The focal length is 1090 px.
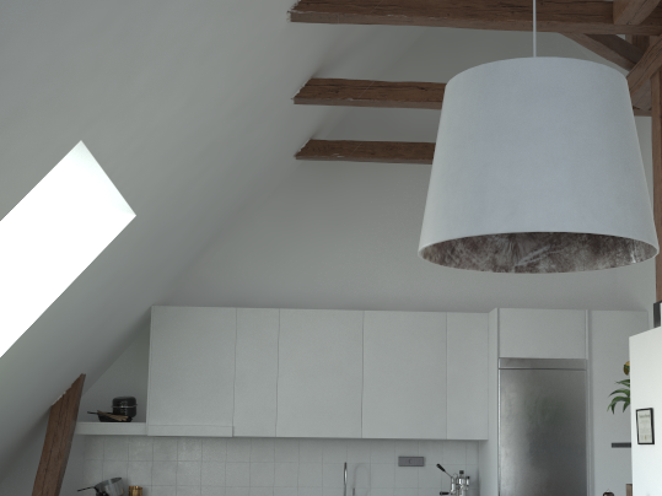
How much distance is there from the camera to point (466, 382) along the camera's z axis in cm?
770

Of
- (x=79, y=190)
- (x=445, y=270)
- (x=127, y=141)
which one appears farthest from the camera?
(x=445, y=270)

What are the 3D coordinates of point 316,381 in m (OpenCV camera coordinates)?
(-0.10, 0.94, 7.68)

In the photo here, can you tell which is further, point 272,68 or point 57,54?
point 272,68

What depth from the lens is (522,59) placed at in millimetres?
3005

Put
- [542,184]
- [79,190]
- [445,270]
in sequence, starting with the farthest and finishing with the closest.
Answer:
[445,270] > [79,190] > [542,184]

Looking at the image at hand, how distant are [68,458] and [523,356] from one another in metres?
3.21

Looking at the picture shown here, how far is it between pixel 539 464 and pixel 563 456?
0.17m

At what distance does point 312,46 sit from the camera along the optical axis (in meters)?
6.23

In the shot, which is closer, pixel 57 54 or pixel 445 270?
pixel 57 54

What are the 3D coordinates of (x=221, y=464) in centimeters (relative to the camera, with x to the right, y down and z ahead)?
(-80, 159, 801)

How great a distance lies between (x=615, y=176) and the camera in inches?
115

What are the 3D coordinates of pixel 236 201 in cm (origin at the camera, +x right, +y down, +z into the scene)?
(-65, -32, 756)

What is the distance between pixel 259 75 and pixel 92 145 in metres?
1.46

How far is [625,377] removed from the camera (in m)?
7.44

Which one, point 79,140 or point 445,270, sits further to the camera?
point 445,270

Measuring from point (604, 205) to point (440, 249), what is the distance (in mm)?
645

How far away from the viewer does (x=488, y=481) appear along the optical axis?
299 inches

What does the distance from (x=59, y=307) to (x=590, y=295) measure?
420cm

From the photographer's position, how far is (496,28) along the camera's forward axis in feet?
18.0

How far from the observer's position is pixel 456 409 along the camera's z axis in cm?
766

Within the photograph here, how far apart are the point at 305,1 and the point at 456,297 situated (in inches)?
136

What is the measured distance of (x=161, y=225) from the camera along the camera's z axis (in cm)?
638
